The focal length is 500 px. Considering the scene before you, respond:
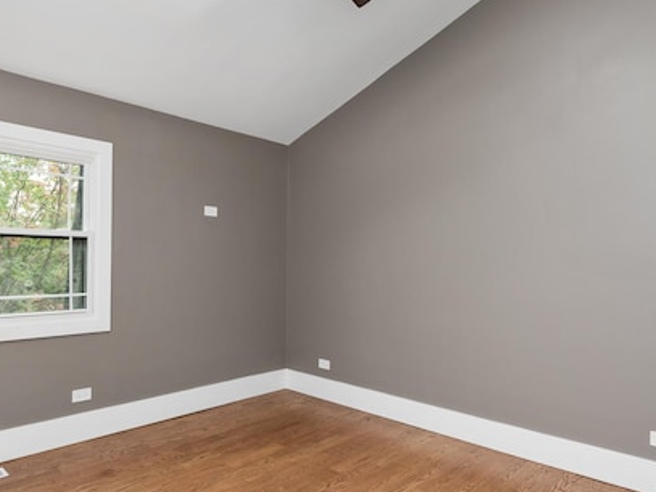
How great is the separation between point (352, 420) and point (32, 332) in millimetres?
2391

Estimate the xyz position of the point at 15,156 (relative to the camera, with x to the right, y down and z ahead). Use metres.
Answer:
(-2.03, -0.58, 3.06)

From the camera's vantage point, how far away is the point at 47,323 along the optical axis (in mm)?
3164

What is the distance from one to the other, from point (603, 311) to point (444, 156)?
1428mm

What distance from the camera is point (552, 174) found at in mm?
3284

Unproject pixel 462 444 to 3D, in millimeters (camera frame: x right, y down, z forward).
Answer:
(897, 1338, 3605)

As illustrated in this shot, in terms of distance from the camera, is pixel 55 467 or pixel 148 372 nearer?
pixel 55 467

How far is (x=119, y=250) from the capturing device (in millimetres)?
3515

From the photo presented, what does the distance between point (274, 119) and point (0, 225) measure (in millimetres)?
2278

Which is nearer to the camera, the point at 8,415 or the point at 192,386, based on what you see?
the point at 8,415

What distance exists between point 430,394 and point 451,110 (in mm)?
2104

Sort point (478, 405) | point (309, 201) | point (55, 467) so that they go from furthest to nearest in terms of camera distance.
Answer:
point (309, 201) > point (478, 405) > point (55, 467)

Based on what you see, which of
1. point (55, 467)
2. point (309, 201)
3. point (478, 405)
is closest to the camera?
point (55, 467)

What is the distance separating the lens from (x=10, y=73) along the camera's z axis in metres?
2.90

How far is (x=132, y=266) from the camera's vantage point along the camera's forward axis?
360 cm

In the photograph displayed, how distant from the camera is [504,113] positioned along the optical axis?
3.46 metres

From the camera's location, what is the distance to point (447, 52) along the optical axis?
371cm

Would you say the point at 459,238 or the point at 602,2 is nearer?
the point at 602,2

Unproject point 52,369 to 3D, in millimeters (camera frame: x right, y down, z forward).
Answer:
(-1805, 799, 3197)

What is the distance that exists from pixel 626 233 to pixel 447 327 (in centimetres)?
130

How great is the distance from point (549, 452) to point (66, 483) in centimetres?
285

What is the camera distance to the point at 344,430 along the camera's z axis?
3.79 meters

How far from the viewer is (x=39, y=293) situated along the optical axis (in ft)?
10.6
